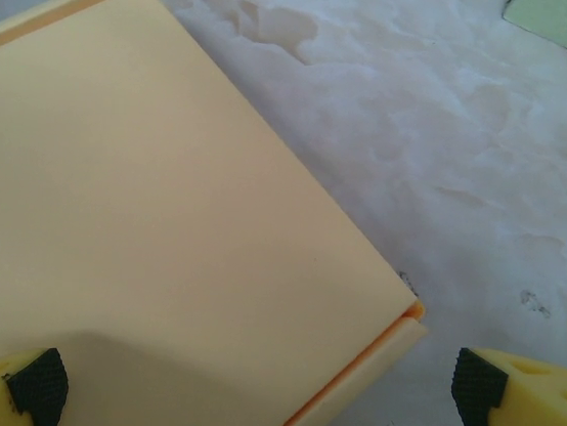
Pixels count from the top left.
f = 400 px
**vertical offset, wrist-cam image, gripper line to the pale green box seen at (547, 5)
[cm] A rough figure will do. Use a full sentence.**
Looking through the wrist camera, the vertical separation between the gripper's forward line and the pale green box seen at (547, 5) is 8 centimeters up.

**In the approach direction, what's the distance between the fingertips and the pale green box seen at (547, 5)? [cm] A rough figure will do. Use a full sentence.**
The remaining forward travel before the fingers are even with the pale green box seen at (547, 5) is 15 centimeters.

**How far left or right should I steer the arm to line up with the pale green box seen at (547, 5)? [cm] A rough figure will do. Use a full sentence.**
The left/right displacement of the pale green box seen at (547, 5) relative to the tool tip is 14 centimeters right.

